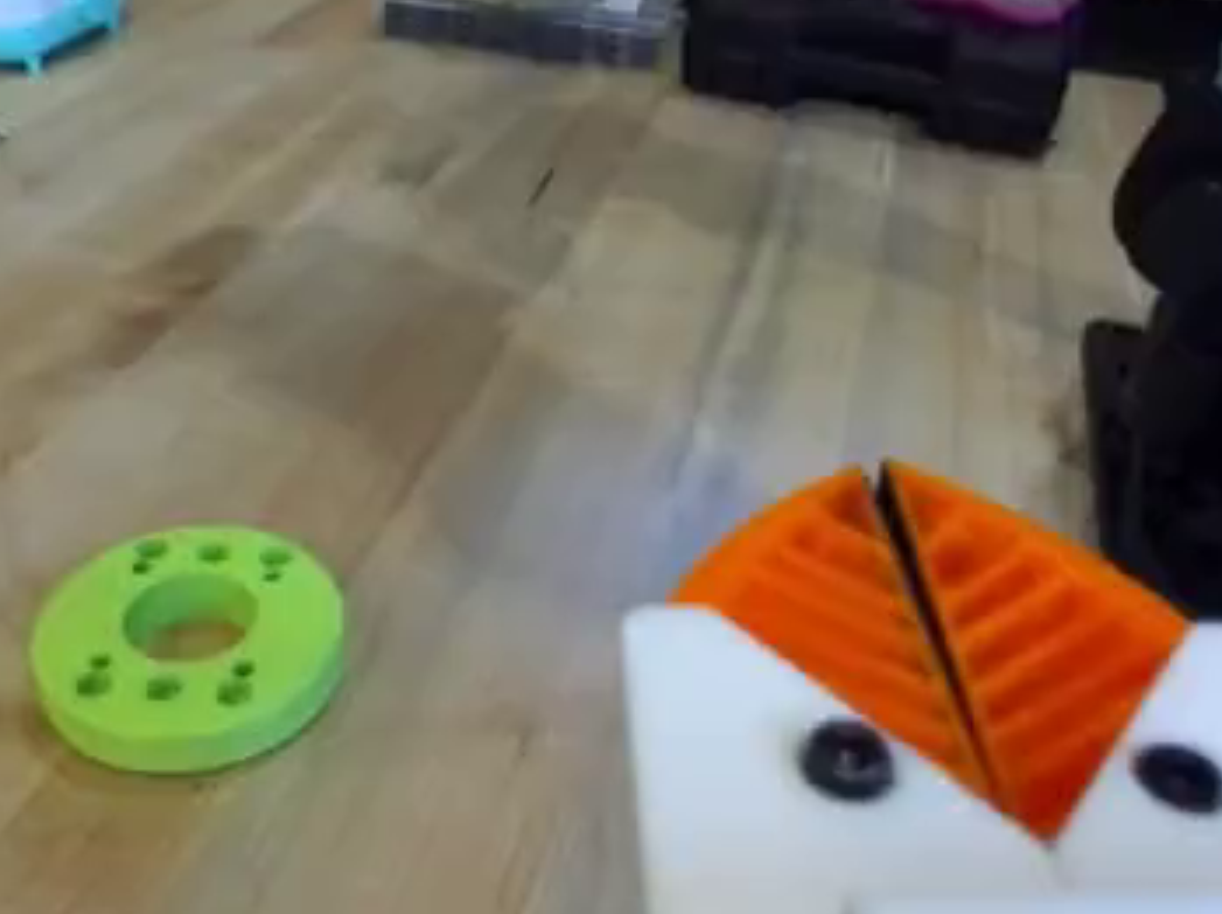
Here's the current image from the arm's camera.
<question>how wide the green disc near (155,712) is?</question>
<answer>8.6 cm wide.</answer>
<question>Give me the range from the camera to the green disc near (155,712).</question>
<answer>Estimated at 34.5 cm.</answer>
